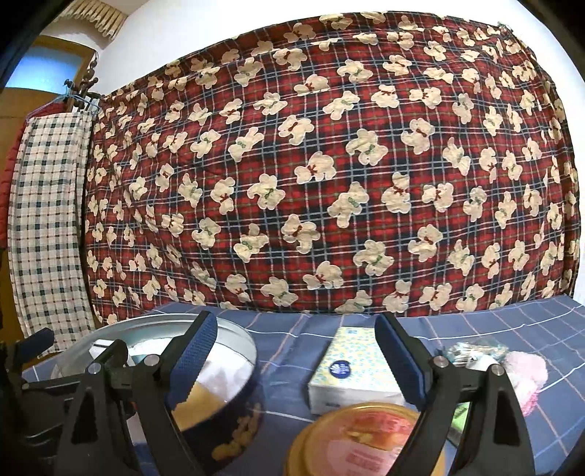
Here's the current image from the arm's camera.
The surface at 371,116 and the tissue pack located at 351,370: which one is nearer to the camera?
Answer: The tissue pack located at 351,370, by the look of it.
Tell me how far into the scene the surface at 104,249 sits, measured from the camera.
Answer: It's 59.8 cm away.
What depth would a depth sensor at the camera report for the surface at 344,374?
Answer: It's roughly 19.2 cm from the lens.
Find the depth of the surface at 422,252.
Answer: Its depth is about 38.9 cm.
I want to know how far the surface at 337,237 is from the camera.
Answer: The depth is 41.3 cm.
Check: the surface at 428,201 nearer than 20 cm to camera? Write 1 for yes and 0 for no.
Answer: 0
